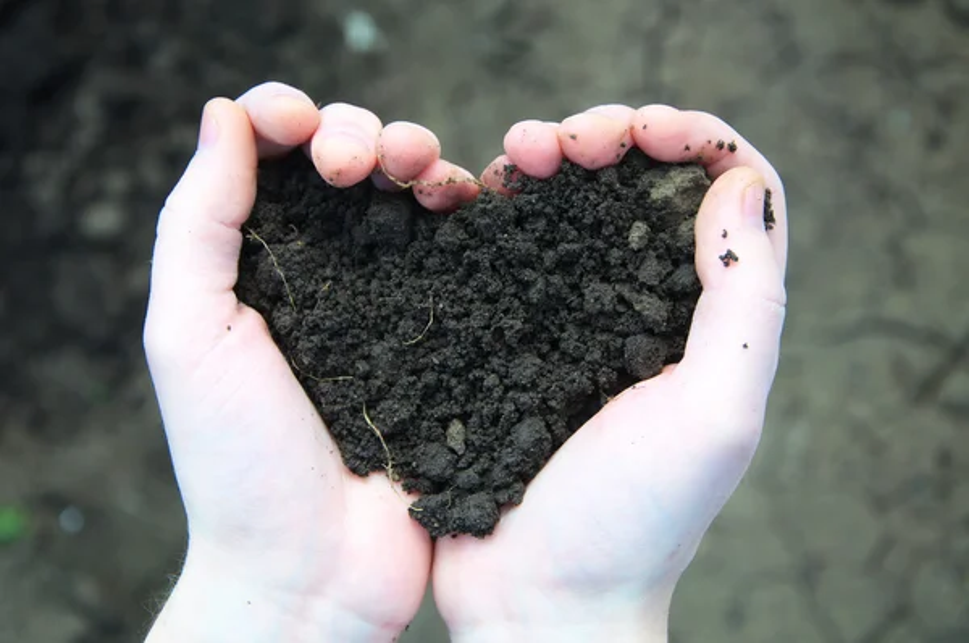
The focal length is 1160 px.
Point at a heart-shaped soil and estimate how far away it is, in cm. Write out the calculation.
Position in the image: (472, 319)
Endpoints: (278, 344), (698, 286)
Size in pixels = √((698 − 278)² + (344 − 286)²) = 424 px
True size ≈ 10.8 cm
Distance from the camera = focal length × true size / size in pixels = 1160 × 10.8 / 424 = 29.5 cm
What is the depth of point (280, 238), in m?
0.29
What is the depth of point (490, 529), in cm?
29.2
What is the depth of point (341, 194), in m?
0.29
